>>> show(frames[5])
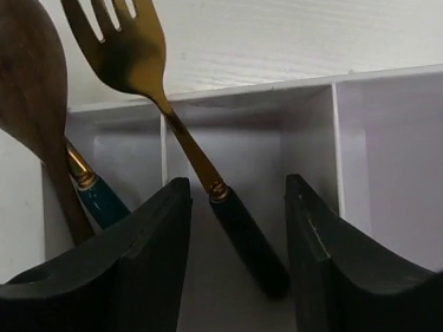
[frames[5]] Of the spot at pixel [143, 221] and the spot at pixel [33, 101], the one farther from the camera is the spot at pixel [33, 101].
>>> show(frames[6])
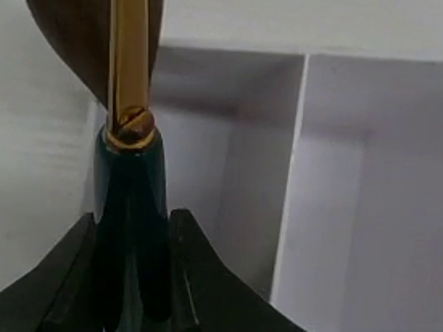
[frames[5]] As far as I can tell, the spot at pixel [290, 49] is 0.239 m from the camera.
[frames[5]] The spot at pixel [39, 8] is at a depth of 0.138 m.
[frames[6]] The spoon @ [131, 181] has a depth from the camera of 0.110 m.
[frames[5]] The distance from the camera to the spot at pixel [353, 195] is 0.234 m.
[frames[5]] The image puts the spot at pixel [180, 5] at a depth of 0.237 m.
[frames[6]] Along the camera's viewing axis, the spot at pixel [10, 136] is 0.223 m out.
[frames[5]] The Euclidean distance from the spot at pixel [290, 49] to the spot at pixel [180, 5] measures 0.061 m.
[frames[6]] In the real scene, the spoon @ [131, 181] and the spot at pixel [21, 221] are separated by 0.126 m, point to point.
